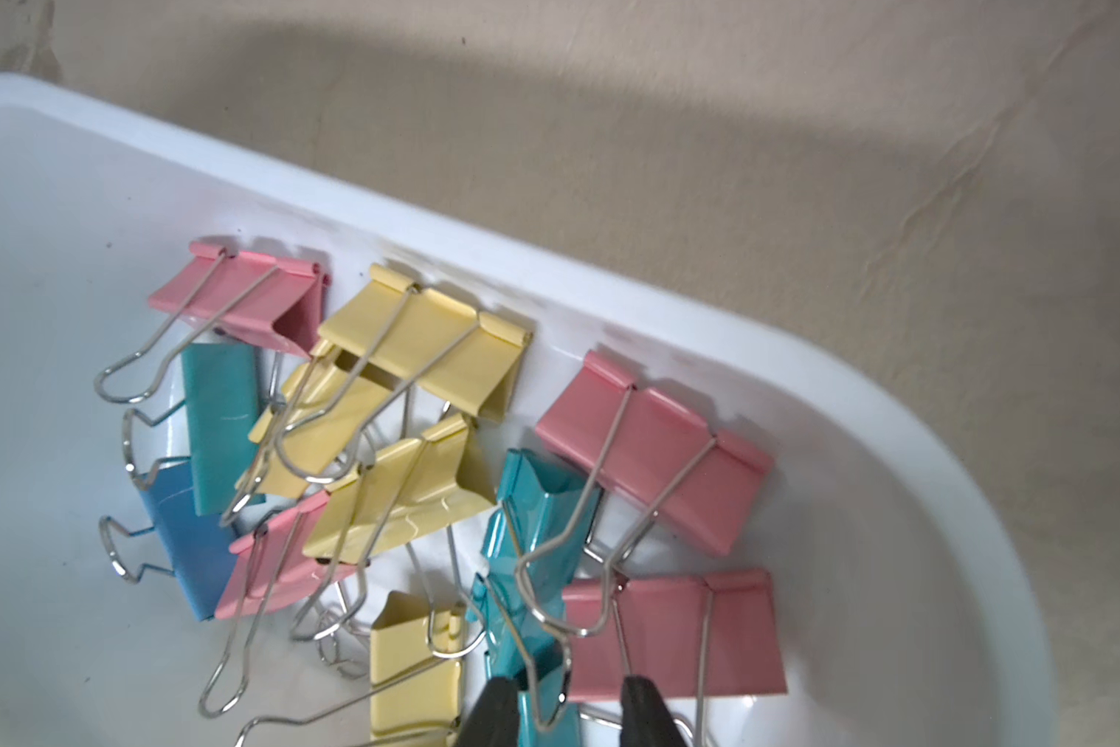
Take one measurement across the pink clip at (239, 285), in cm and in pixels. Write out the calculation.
Actual size ≈ 2.6 cm
Edges: (229, 334), (247, 252)
Size in the image = √((247 - 229)² + (334 - 252)²) = 84 px
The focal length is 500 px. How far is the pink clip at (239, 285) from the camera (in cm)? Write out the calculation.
Distance = focal length · actual size / size in the image = 500 · 2.6 / 84 = 15.5 cm
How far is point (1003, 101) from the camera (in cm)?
10.2
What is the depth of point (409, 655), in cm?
15.1
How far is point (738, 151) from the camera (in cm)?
11.9
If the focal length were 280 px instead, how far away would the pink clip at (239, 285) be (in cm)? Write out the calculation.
Distance = focal length · actual size / size in the image = 280 · 2.6 / 84 = 8.7 cm
